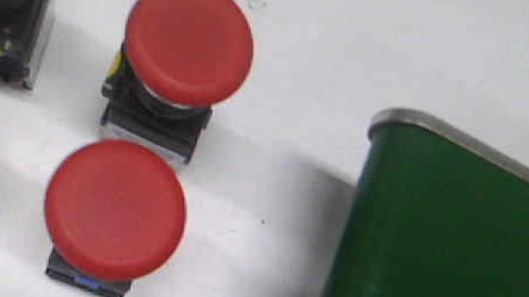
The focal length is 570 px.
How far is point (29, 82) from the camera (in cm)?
21.9
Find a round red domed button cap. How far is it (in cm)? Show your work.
Position in the image: (189, 36)
Edges: (125, 42), (252, 42)
Apparent size = 252 - 125 = 127 px
Real size ≈ 3.7 cm
Distance = focal length * real size / apparent size = 570 * 3.7 / 127 = 16.6 cm
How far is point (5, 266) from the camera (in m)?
0.214
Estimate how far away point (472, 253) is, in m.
0.180
